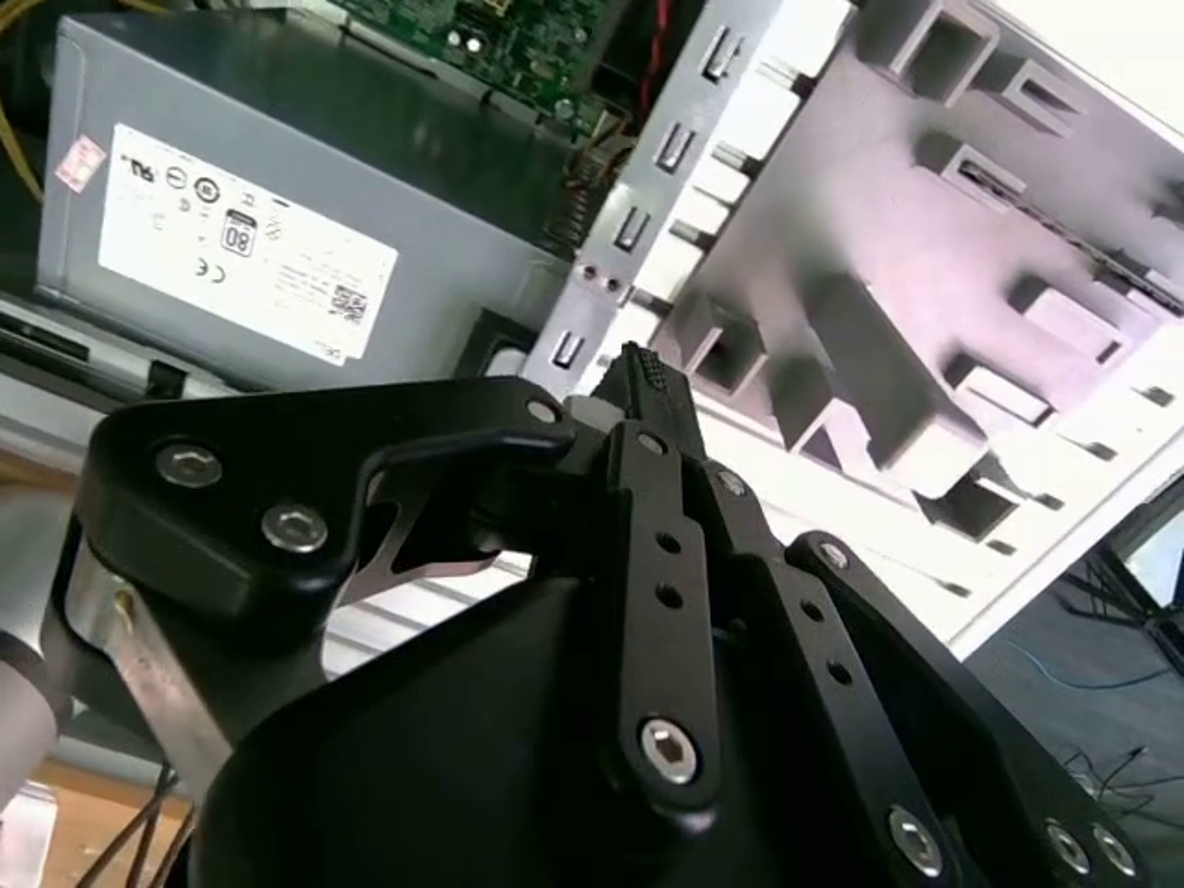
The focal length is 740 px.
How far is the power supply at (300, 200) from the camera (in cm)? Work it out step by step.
Actual span: about 14.9 cm
Edges: (47, 197), (567, 205)
Apparent span = sqrt((567 - 47)^2 + (205 - 197)^2) = 520 px
Distance from the camera = focal length * actual span / apparent span = 740 * 14.9 / 520 = 21.2 cm
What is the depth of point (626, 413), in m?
0.142
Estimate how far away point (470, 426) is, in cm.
10.6
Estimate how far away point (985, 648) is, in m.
1.654
